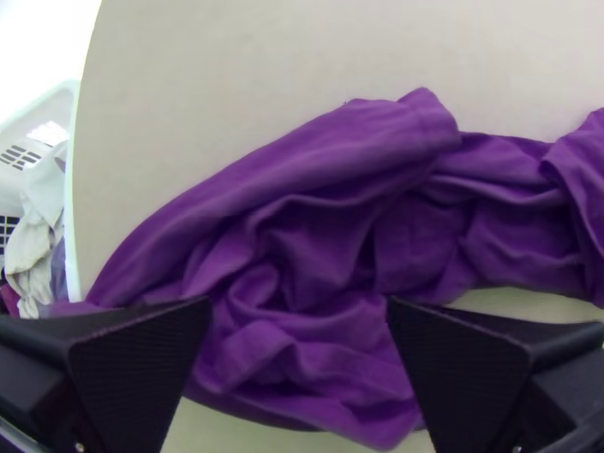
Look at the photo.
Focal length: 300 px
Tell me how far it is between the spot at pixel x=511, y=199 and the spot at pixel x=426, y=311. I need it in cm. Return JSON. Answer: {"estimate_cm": 11.6}
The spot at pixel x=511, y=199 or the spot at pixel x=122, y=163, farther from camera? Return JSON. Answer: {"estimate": "spot at pixel x=122, y=163"}
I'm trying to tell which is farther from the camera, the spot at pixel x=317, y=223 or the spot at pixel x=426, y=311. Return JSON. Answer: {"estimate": "spot at pixel x=317, y=223"}
